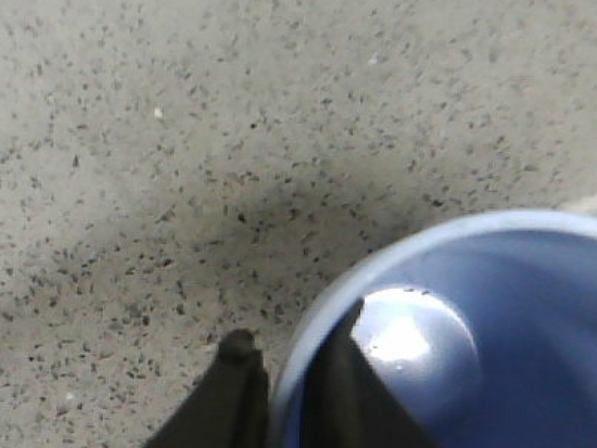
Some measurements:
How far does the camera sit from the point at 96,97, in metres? 0.227
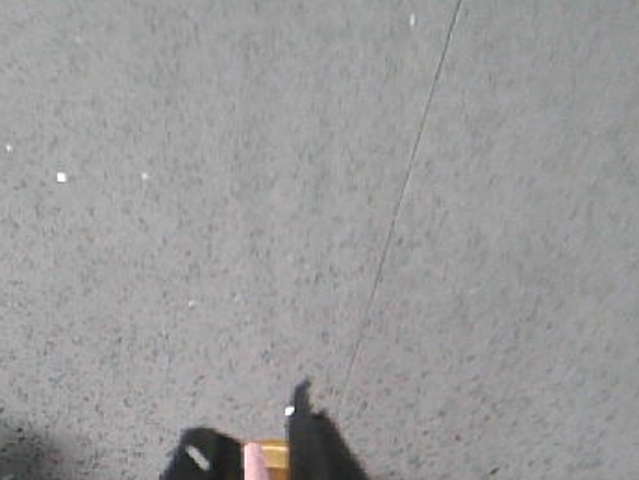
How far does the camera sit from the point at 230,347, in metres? 0.482
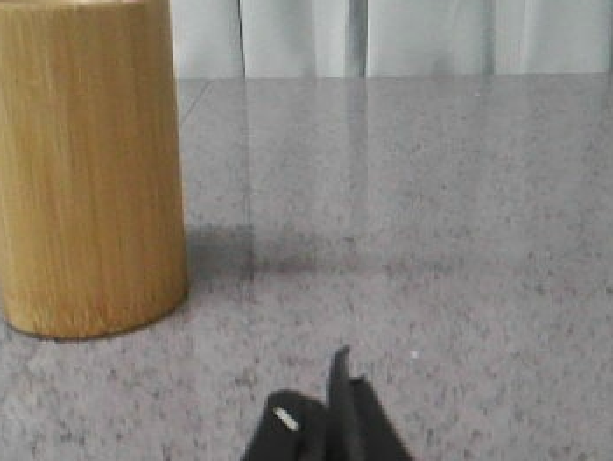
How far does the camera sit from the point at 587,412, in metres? 0.295
